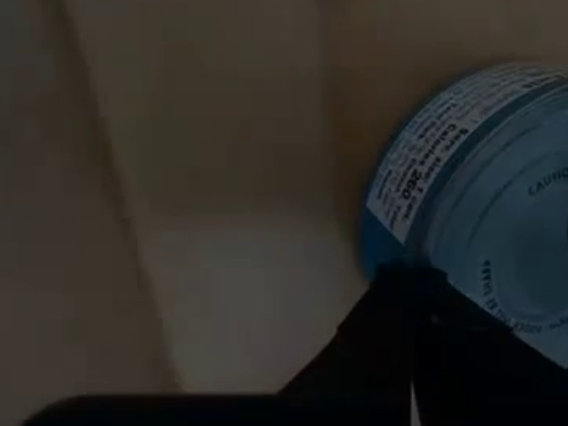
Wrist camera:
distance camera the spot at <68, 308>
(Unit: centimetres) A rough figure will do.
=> around 12 centimetres
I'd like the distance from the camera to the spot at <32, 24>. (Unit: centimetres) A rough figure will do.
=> around 10 centimetres
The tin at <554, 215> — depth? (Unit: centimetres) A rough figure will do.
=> around 11 centimetres
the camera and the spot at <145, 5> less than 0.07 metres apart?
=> no
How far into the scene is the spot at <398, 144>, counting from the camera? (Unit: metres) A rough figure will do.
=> around 0.12 metres
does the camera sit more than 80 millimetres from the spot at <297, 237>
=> yes
